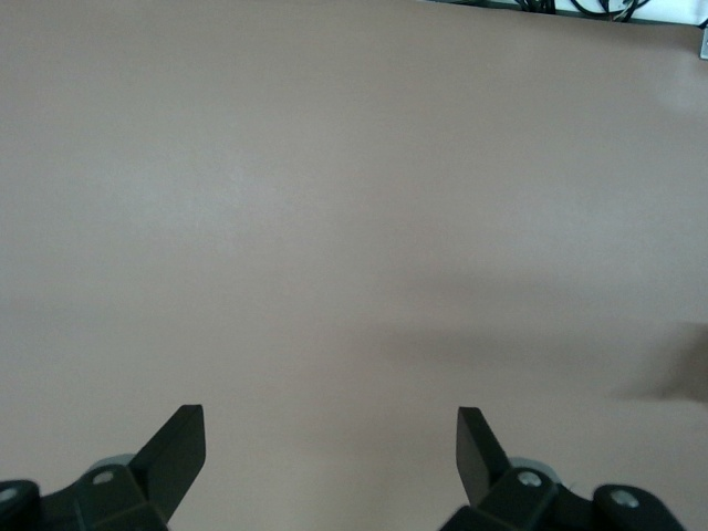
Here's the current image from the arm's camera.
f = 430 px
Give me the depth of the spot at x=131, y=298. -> approximately 60.8 cm
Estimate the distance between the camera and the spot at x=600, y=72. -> approximately 60.3 cm
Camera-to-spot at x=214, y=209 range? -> approximately 60.2 cm
